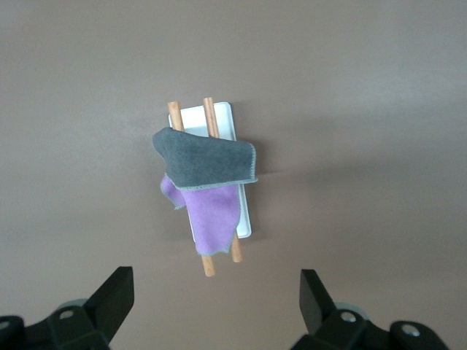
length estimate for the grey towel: 13.2 cm
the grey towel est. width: 6.8 cm
